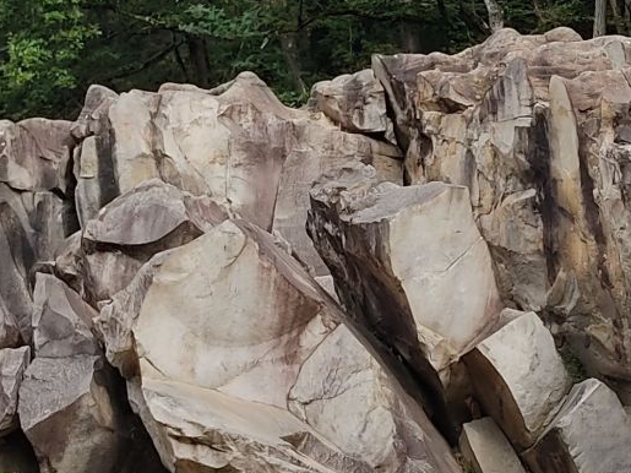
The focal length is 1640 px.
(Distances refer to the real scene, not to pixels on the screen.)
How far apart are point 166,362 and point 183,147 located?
553 cm

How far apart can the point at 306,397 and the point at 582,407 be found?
63.5 inches

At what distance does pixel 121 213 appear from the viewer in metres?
11.7

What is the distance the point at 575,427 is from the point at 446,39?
44.4 feet

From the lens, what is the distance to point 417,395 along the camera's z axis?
34.5 feet

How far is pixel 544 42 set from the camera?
13467 mm

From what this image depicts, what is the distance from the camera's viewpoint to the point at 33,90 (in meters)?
23.7

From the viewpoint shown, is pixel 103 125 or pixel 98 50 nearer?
pixel 103 125

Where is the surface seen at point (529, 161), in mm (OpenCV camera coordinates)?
(1483, -521, 11312)

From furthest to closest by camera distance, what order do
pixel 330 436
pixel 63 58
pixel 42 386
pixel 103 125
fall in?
pixel 63 58
pixel 103 125
pixel 42 386
pixel 330 436

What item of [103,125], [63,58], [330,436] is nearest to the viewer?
[330,436]

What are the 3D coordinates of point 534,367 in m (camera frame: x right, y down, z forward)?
(1.31, 0.78, 9.74)

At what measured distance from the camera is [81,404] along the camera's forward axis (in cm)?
1110

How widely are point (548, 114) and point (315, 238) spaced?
1.89 metres

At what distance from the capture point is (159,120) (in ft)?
49.5

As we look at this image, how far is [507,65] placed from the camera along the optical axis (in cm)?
1214

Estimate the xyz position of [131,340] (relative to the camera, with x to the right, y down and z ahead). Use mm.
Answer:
(-1101, 621, 9873)

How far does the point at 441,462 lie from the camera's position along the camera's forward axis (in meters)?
9.56

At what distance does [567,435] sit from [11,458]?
14.0ft

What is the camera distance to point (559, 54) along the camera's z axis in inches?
501

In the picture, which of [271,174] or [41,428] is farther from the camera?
[271,174]

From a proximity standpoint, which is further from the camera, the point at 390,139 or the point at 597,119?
the point at 390,139

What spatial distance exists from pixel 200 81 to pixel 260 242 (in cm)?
1370
